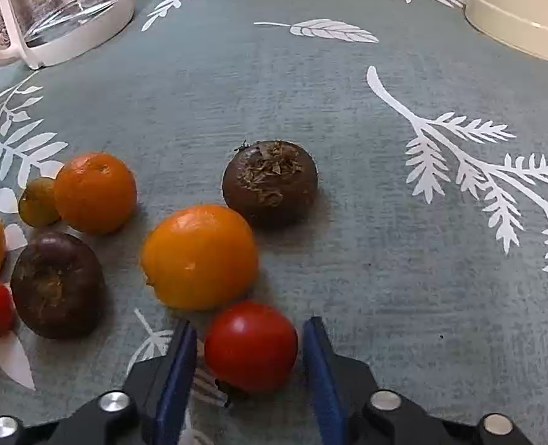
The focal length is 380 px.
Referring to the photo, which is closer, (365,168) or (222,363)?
(222,363)

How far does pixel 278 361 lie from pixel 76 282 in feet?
0.27

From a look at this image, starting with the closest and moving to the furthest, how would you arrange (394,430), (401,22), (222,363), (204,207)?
(394,430) → (222,363) → (204,207) → (401,22)

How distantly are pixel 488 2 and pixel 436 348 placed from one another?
0.29 metres

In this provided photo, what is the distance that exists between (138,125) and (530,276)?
225 mm

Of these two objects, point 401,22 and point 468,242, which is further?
point 401,22

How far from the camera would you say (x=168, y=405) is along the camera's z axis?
3.11 inches

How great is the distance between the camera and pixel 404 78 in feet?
0.71

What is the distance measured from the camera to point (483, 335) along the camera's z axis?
116 millimetres

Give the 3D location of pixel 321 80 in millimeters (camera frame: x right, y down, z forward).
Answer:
(30, -88, 223)

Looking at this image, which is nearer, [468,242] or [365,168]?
[468,242]

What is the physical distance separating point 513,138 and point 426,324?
0.12 metres

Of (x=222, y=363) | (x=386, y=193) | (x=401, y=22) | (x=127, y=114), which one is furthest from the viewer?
(x=401, y=22)

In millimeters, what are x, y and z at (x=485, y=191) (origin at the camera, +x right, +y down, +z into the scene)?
(96, -14, 155)

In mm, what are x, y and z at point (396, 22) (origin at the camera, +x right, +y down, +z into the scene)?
(103, -166, 275)

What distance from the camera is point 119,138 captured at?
0.22 meters

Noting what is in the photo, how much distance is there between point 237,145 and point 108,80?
159mm

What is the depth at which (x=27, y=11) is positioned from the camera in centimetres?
31.7

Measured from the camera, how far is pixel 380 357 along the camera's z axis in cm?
11.9

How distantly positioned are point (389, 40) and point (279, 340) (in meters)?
0.24

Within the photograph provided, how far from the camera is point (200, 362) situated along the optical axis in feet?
0.41

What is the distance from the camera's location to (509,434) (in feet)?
0.20

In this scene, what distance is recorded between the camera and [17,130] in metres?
0.25
